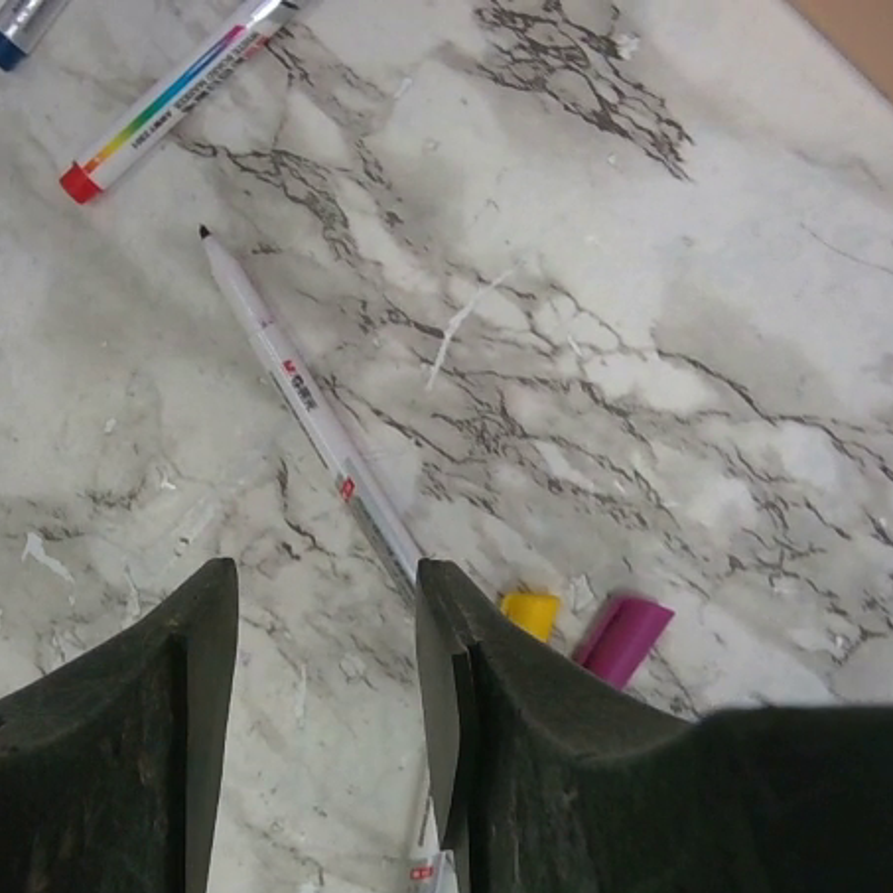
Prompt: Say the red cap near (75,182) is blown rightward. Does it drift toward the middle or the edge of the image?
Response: the middle

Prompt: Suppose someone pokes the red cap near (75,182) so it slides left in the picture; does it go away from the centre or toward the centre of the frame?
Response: away from the centre

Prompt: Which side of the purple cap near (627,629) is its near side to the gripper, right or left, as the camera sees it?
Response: left

